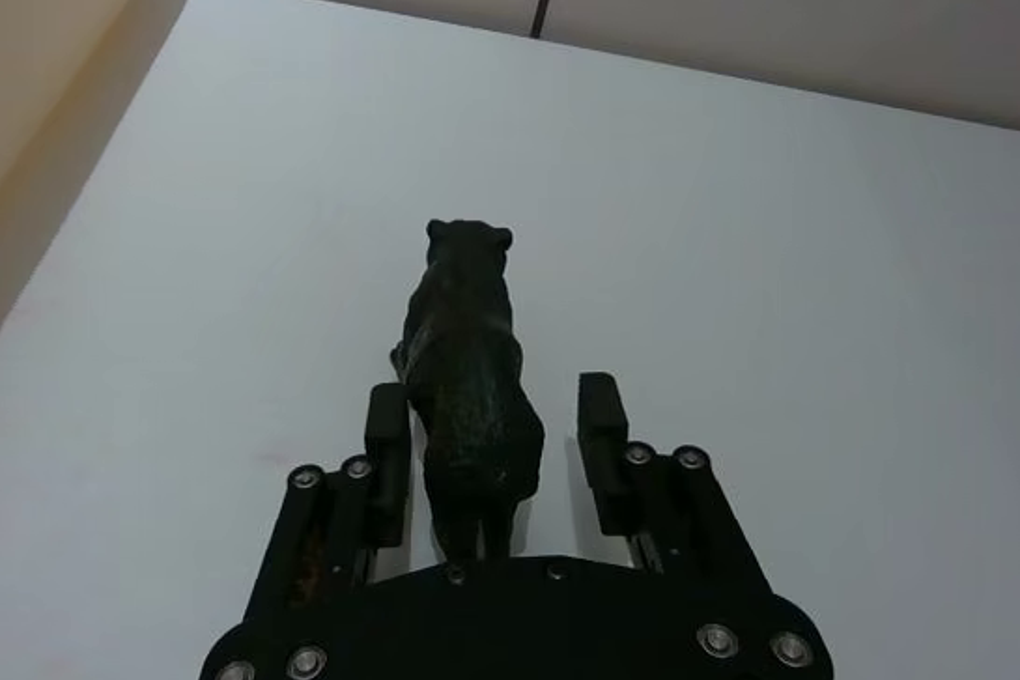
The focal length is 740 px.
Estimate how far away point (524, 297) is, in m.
0.236
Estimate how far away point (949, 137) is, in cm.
33.6
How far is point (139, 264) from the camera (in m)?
0.214
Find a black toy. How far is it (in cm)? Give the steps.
Position in the image: (469, 344)
Edge pixels: (405, 399), (521, 381)
Apparent size = √((521 - 405)² + (399 - 381)²) = 117 px
Physical size ≈ 2.6 cm
Distance = focal length × physical size / apparent size = 740 × 2.6 / 117 = 16.4 cm
